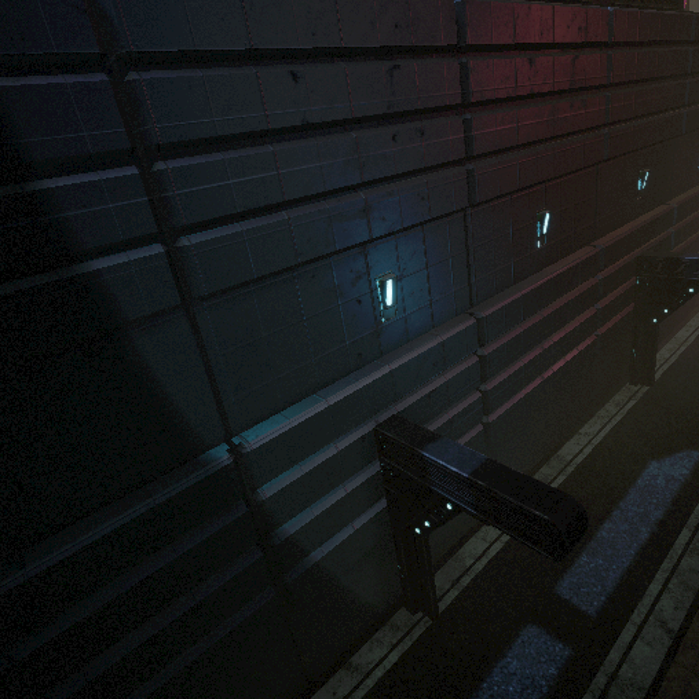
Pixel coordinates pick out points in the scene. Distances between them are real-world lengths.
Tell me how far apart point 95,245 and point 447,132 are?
6.27 meters

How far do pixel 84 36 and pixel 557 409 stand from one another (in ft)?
46.5

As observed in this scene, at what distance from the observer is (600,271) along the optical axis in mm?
13465

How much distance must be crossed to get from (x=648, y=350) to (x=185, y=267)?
16.5 m

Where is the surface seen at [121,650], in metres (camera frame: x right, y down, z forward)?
(-3.15, 4.13, 6.21)

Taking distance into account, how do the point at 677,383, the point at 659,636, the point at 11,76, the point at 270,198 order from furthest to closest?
the point at 677,383 > the point at 659,636 > the point at 270,198 > the point at 11,76

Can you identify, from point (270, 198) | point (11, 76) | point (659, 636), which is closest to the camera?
point (11, 76)

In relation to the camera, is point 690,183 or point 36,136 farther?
point 690,183

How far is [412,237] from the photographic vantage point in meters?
8.25

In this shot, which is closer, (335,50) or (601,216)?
(335,50)

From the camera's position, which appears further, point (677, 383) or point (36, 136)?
point (677, 383)

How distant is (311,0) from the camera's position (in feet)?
18.9

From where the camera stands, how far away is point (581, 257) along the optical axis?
40.8 ft

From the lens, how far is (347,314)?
7.66 metres

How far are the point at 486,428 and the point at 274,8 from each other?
9.59 meters

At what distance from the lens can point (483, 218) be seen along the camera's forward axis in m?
9.50

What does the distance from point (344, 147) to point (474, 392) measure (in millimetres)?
6428

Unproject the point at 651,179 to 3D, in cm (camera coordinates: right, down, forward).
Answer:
(1018, -576, 1483)

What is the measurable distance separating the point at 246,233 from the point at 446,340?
16.3 feet

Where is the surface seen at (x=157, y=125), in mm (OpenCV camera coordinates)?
(-2225, -2595, 4933)

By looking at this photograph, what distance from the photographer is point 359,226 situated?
7134 mm

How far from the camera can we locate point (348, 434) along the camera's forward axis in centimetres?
822

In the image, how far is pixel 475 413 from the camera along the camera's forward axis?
415 inches
